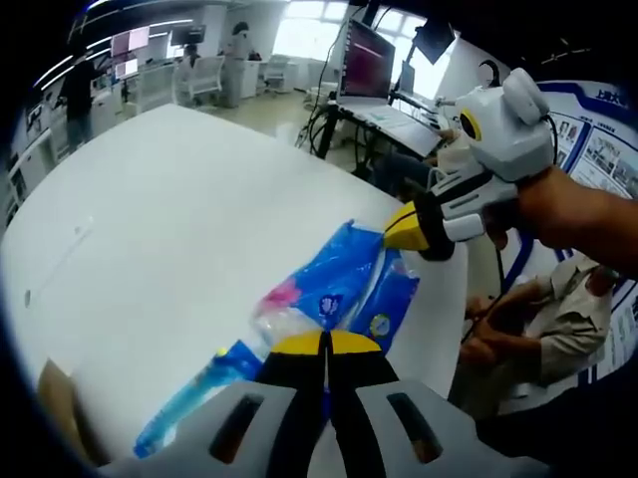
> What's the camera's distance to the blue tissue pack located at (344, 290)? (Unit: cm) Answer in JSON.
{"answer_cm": 13.9}
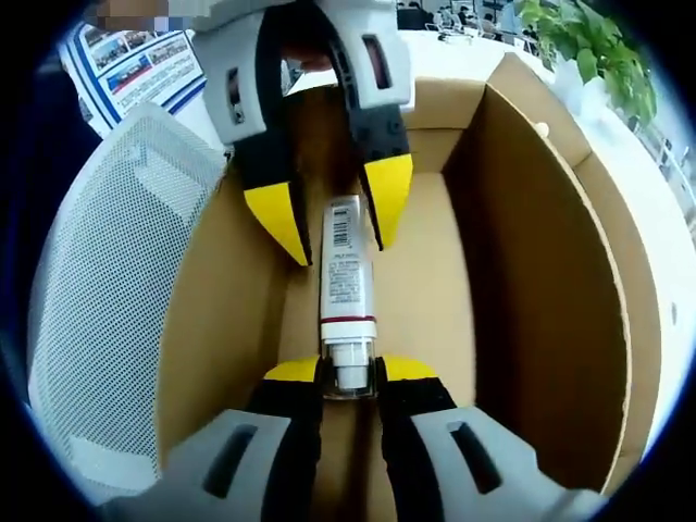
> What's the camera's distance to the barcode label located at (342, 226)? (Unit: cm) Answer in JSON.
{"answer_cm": 14.2}
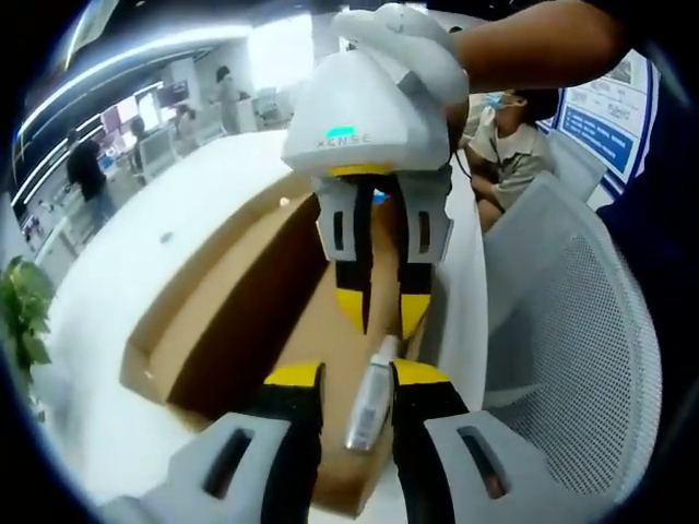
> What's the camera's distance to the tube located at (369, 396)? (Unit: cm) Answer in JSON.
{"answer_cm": 16.6}
